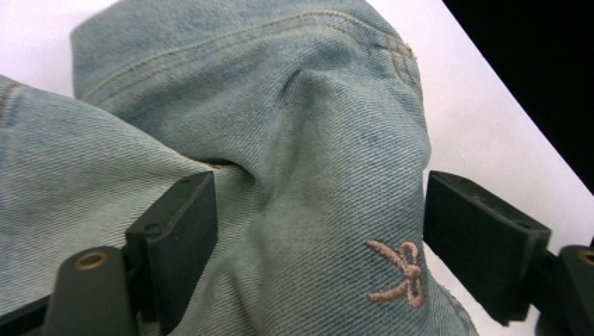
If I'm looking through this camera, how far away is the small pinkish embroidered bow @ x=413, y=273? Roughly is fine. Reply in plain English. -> 78 millimetres from the camera.
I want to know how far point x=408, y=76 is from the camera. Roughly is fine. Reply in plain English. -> Roughly 131 millimetres.
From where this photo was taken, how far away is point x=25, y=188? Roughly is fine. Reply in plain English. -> About 96 millimetres.
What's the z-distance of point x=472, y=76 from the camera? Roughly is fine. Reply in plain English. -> Approximately 380 millimetres.
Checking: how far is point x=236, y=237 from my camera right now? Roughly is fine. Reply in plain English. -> Somewhere near 114 millimetres.
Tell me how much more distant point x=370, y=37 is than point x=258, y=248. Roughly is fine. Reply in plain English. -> 26 millimetres.
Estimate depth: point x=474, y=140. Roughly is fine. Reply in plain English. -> Point x=474, y=140 sits about 327 millimetres away.
